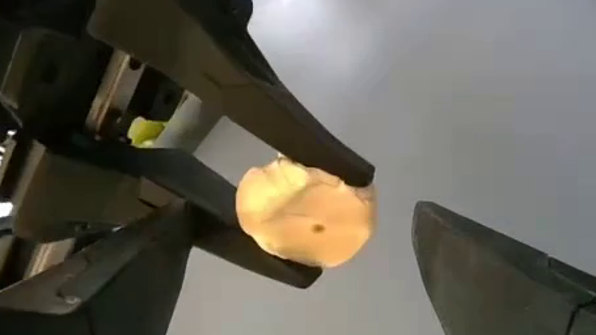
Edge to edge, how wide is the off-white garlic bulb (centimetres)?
2.2 cm
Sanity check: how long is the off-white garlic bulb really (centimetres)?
3.2 cm
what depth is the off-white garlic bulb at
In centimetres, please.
9.2 cm
